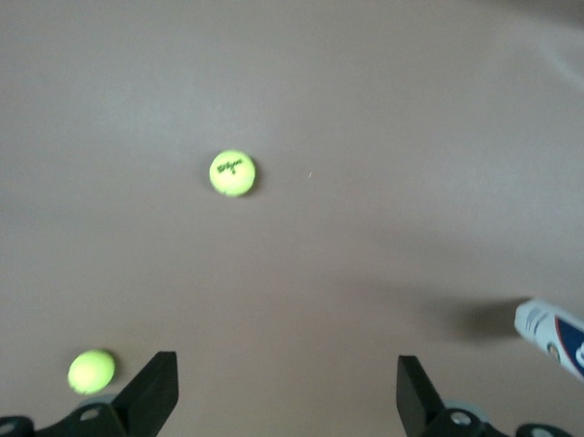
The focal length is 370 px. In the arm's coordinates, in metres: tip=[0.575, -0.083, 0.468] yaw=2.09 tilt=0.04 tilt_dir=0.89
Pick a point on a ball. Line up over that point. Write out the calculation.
Ball: pixel (232, 168)
Where the gripper would land: (302, 238)
Gap right in the image ≈ -0.099 m
Gap up in the image ≈ 0.114 m
Image right, in the arm's axes = (cos(yaw), sin(yaw)) = (cos(2.09), sin(2.09)) = (-0.496, 0.868)
Image up, in the arm's axes = (-sin(yaw), cos(yaw)) = (-0.868, -0.496)
Move = gap right × image right + gap up × image up = -0.099 × (-0.496, 0.868) + 0.114 × (-0.868, -0.496) = (-0.050, -0.142) m
Goal = tip + move = (0.575, -0.083) + (-0.050, -0.142) = (0.525, -0.225) m
Distance to move = √((-0.050)² + (-0.142)²) = 0.151 m
Lined up to begin with (within 0.02 m)? 0.151 ≥ 0.02, so no
